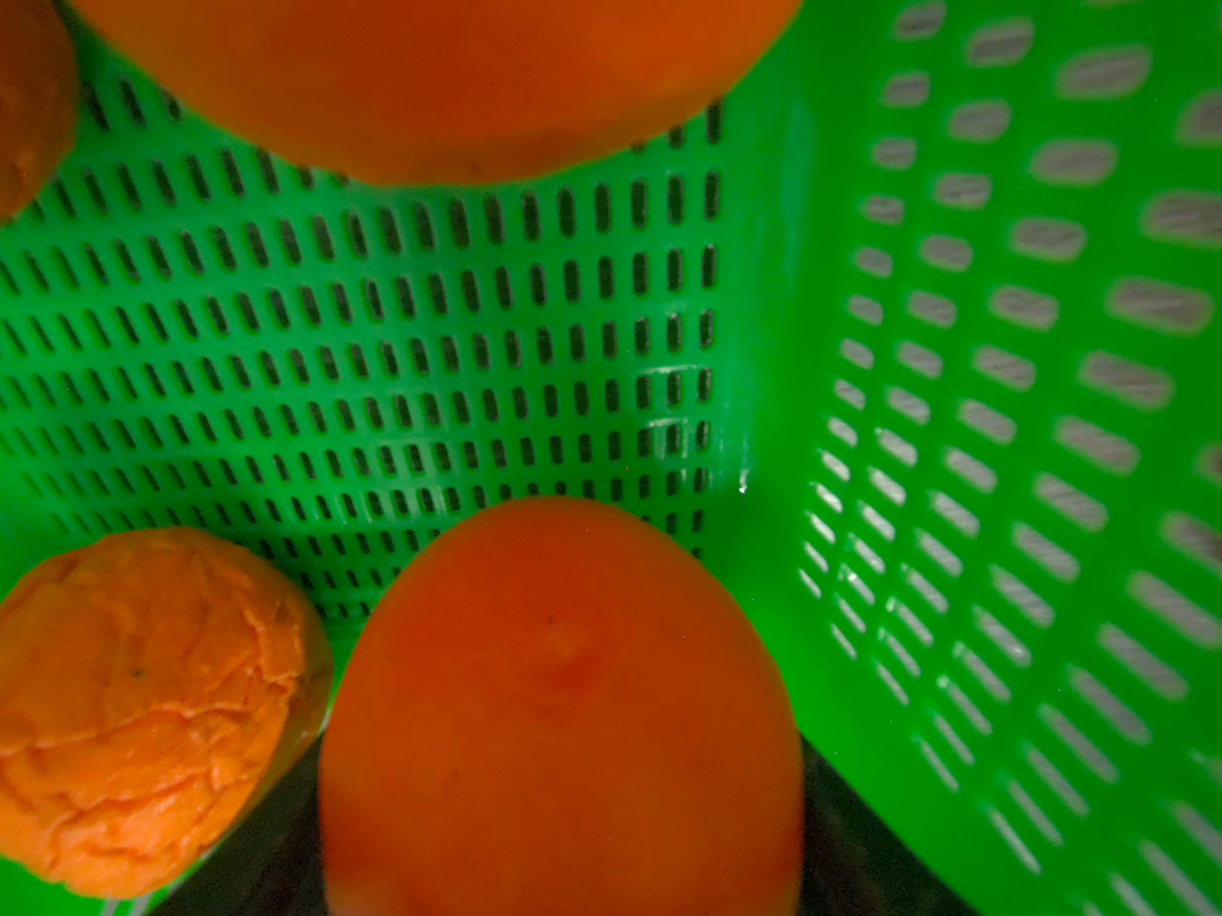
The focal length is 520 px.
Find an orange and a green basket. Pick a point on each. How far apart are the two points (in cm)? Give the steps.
Orange: pixel (563, 761), depth ≈ 6.1 cm
Green basket: pixel (887, 330), depth ≈ 7.9 cm
Offset in the image plane ≈ 7.2 cm
Depth offset = 7.9 - 6.1 = 1.8 cm
Distance = √(offset in the image plane² + depth offset²) = √(7.2² + 1.8²) = 7.4 cm
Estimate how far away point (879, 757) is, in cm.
9.5
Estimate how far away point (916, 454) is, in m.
0.08
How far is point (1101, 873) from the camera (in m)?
0.06
